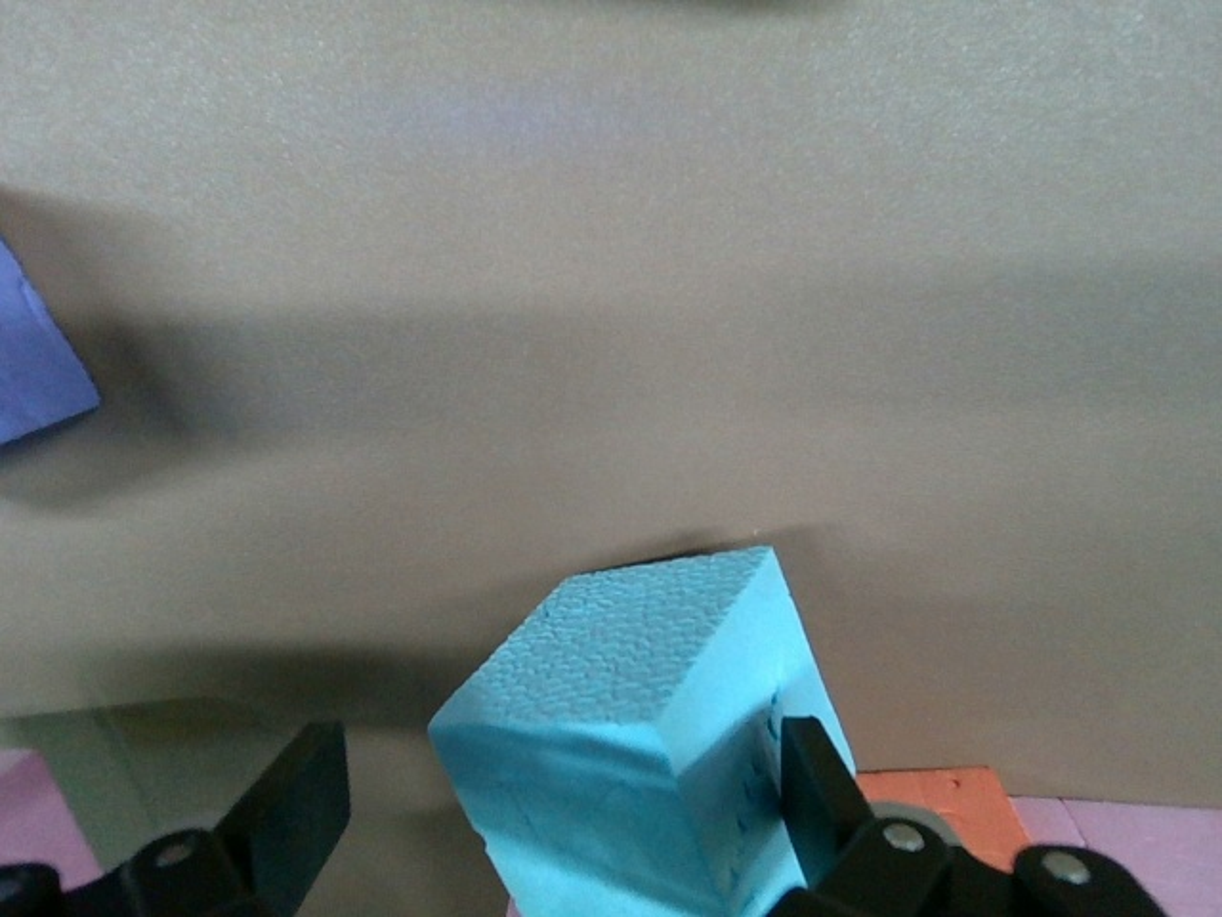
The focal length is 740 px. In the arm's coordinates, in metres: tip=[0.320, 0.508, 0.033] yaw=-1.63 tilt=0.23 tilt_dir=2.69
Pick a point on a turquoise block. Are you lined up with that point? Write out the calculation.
Turquoise block: pixel (638, 746)
Going straight down, the gripper lands at: (566, 730)
Offset right in the picture ≈ 0.018 m
Offset up in the picture ≈ 0.022 m, ignoring height (the point only appears below the landing spot because of the viewpoint)
Picture right, in the arm's axes = (cos(yaw), sin(yaw)) = (cos(-1.63), sin(-1.63)) = (-0.059, -0.998)
Picture up, in the arm's axes = (-sin(yaw), cos(yaw)) = (0.998, -0.059)
Move = offset right × picture right + offset up × picture up = 0.018 × (-0.059, -0.998) + 0.022 × (0.998, -0.059) = (0.021, -0.019) m
Target = tip + move = (0.320, 0.508) + (0.021, -0.019) = (0.341, 0.489) m
Distance to move = √(0.021² + (-0.019)²) = 0.028 m
Lined up (within 0.02 m)? 0.028 ≥ 0.02, so no
